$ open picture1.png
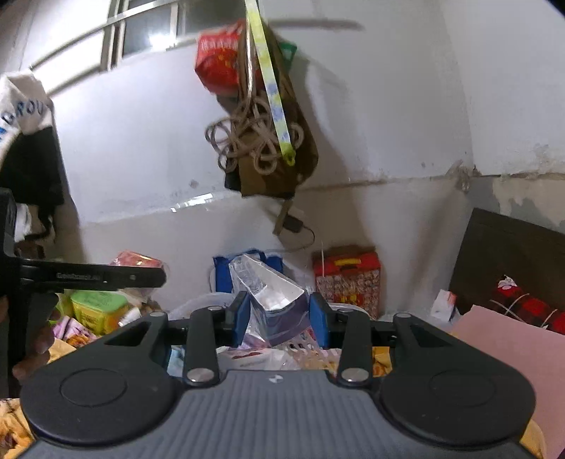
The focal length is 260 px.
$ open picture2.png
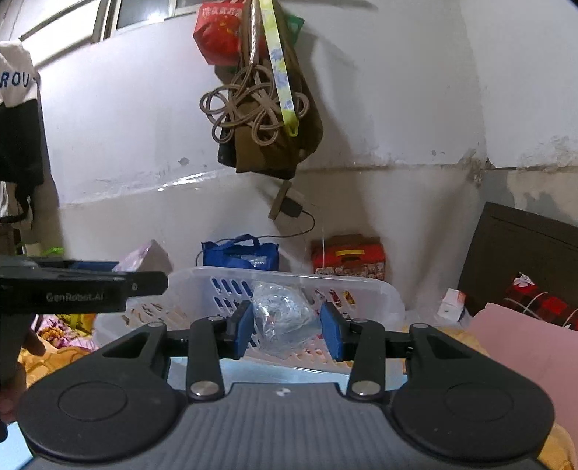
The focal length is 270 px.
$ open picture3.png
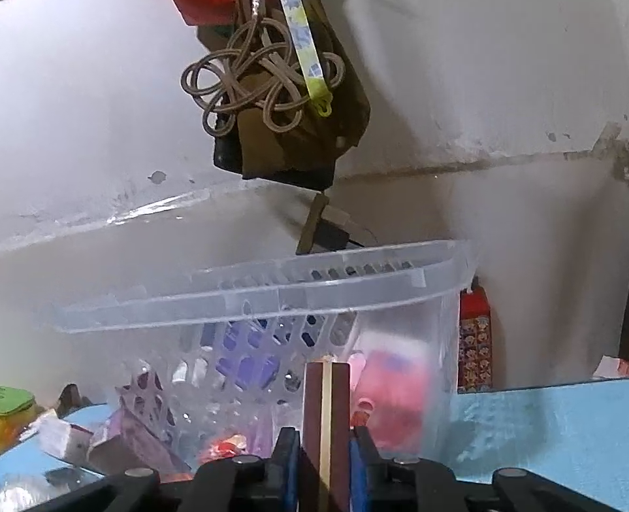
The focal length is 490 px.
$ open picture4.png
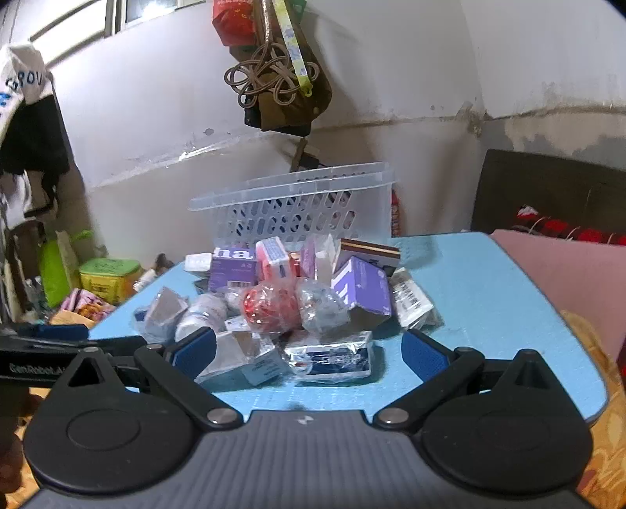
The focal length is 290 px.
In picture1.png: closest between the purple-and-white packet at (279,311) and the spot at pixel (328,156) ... The purple-and-white packet at (279,311)
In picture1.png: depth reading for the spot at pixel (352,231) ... 100.1 centimeters
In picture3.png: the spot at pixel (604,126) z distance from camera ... 105.8 centimeters
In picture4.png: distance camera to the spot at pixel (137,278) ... 105.0 centimeters
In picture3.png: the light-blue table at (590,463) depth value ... 23.5 centimeters
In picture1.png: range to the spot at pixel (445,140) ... 91.3 centimeters
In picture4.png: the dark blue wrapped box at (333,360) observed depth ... 19.8 centimeters
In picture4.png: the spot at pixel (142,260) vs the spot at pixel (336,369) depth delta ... 92.3 centimeters
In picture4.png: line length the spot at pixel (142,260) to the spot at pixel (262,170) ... 64.8 centimeters
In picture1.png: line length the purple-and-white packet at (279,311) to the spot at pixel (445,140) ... 115.2 centimeters
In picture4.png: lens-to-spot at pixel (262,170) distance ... 106.4 centimeters
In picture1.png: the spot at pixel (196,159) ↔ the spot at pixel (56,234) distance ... 87.2 centimeters
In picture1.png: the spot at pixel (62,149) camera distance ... 89.4 centimeters
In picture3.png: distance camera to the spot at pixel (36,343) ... 104.1 centimeters
